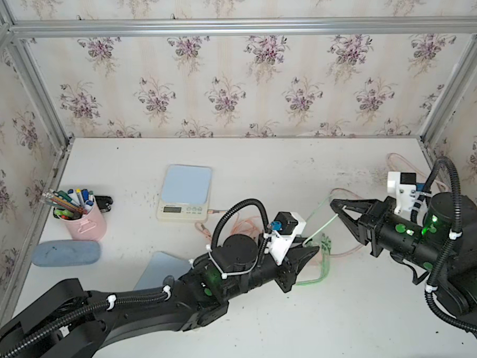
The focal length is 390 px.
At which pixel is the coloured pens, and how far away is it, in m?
(71, 203), 0.940 m
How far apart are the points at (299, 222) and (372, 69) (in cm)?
65.4
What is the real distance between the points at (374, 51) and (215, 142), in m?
0.534
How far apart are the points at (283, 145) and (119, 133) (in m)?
0.529
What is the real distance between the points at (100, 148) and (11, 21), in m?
0.414
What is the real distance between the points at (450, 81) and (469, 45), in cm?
11.4
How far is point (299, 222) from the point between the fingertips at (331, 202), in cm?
7.6
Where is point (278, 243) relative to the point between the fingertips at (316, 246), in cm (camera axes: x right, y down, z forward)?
-8.3, -2.0, -8.2
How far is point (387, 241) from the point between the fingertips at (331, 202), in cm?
12.0
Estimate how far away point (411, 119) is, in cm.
122.3
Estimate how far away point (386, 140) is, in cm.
125.8
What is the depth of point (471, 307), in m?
0.489
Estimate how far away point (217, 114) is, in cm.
119.8
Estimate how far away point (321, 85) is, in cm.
112.9
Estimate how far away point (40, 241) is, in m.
0.982
